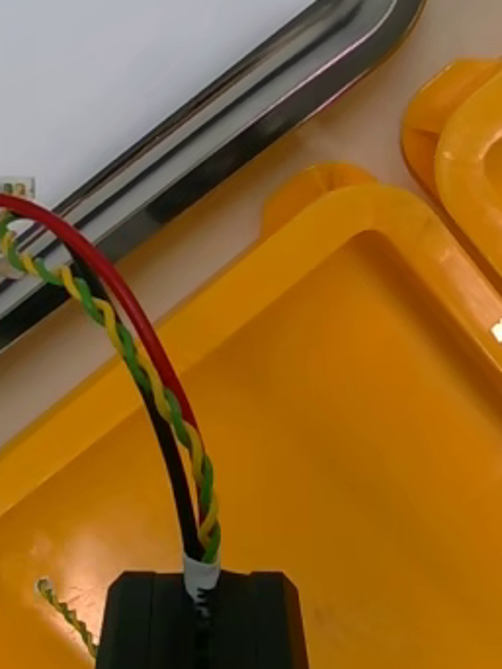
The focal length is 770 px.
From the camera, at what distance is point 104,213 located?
0.271m

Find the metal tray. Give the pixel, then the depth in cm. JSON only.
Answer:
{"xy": [376, 20], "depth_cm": 23.9}

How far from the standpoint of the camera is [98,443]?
13.02 inches

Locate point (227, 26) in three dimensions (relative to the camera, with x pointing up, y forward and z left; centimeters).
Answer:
(10.9, 26.1, 0.8)

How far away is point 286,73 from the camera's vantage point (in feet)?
0.834

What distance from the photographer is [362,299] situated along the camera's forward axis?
0.312 m

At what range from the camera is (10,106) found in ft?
0.876

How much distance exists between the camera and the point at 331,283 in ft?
1.011

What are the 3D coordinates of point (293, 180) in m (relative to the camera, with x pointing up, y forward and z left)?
(0.058, 0.288, -0.016)

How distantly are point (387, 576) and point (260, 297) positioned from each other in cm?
18.7

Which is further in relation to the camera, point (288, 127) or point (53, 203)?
point (53, 203)

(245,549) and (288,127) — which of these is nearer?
(288,127)

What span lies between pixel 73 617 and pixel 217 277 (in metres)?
0.204

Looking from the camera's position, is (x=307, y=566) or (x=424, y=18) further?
(x=307, y=566)

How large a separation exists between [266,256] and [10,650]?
25.0 centimetres

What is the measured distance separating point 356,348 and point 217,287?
0.102 metres

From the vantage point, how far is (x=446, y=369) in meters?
0.328

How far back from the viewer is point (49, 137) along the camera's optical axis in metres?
0.273
